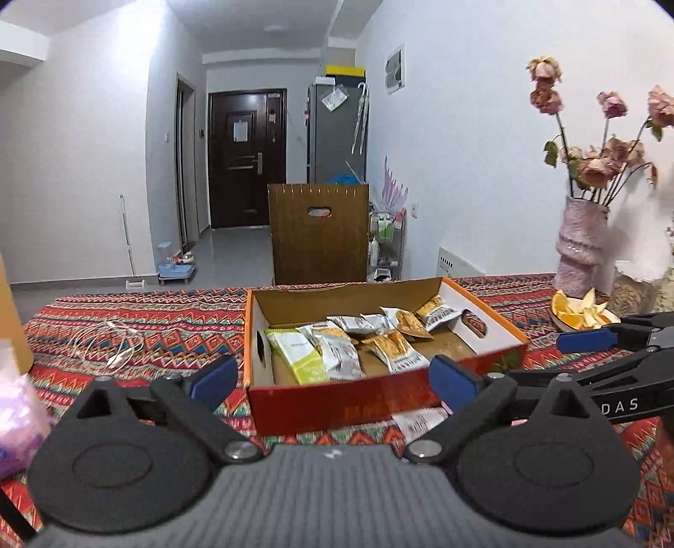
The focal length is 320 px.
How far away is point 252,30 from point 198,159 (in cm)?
190.9

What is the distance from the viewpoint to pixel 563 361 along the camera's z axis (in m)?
0.386

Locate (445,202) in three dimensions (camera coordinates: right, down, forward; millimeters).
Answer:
(575, -406, 1527)

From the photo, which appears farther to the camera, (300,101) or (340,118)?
(300,101)

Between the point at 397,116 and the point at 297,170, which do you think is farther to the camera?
the point at 297,170

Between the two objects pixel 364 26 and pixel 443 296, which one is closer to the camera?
pixel 443 296

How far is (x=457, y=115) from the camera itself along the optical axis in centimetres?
129.2

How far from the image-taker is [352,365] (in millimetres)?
366

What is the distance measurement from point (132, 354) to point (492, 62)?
1.485 m

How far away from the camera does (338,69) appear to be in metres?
2.677

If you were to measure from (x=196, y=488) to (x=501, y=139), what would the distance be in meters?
1.327

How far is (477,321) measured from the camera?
43.1 centimetres

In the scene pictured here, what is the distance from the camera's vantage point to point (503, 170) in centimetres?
104.4

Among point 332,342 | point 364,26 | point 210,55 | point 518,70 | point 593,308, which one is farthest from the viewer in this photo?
point 210,55

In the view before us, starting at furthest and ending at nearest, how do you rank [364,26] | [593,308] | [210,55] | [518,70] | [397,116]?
[210,55] > [364,26] > [397,116] > [518,70] > [593,308]

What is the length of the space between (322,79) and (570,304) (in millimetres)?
2921

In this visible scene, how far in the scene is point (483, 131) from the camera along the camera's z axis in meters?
1.122

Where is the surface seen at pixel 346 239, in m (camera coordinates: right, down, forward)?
(0.043, -0.159, 1.220)

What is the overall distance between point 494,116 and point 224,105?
413.6 centimetres

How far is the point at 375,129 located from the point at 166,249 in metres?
2.236

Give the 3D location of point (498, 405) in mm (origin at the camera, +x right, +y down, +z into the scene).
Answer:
(46, 35, 74)

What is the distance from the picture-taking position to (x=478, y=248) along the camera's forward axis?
1.270 meters

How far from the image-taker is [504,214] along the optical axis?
3.554 feet
